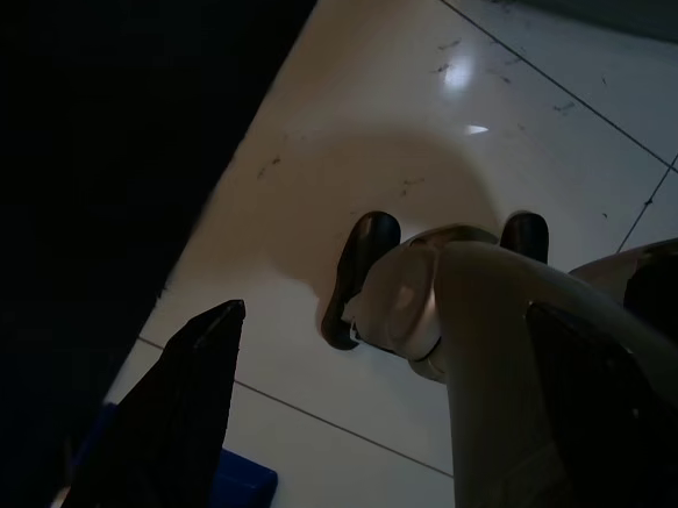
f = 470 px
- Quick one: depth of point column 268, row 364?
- About 59.5 centimetres
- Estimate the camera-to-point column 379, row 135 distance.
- About 58.0 centimetres
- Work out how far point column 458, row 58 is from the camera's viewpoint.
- About 58.7 centimetres
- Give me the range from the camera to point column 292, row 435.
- About 61.7 centimetres
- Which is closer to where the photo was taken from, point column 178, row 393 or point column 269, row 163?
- Point column 178, row 393
